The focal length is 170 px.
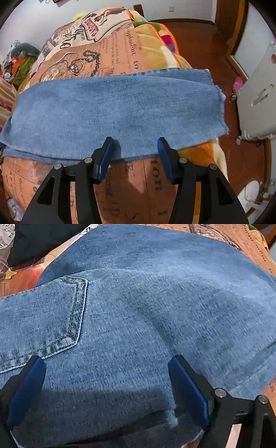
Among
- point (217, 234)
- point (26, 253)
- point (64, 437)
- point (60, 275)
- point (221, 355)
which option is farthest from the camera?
point (217, 234)

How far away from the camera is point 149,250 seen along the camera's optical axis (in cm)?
17.5

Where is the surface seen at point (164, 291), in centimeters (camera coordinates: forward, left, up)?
(14.2, -2.4, 3.8)

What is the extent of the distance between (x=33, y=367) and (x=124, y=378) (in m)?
0.059

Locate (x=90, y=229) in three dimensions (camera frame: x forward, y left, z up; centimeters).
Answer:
(24.8, 7.8, 18.8)

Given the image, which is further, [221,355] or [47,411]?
[221,355]

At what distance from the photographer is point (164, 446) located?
0.319 feet

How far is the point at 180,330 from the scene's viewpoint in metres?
0.130

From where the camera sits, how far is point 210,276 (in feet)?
0.571

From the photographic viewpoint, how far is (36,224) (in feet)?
0.830

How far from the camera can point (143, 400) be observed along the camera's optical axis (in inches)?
4.15

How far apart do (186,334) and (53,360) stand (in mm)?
102

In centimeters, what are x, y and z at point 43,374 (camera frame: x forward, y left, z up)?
(9.7, 6.0, -2.7)

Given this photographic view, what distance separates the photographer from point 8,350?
0.362ft

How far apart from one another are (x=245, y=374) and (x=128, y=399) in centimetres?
9.4

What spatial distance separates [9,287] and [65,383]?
219 mm

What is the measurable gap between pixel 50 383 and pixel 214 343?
0.126 m

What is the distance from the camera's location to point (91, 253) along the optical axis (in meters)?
0.170

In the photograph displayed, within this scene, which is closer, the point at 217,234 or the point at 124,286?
the point at 124,286

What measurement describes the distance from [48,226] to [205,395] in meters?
0.373

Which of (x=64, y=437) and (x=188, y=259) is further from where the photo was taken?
(x=188, y=259)

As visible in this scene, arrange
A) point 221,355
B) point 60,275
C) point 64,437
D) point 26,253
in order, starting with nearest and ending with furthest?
point 64,437 → point 221,355 → point 60,275 → point 26,253

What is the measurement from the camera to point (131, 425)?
0.099 meters
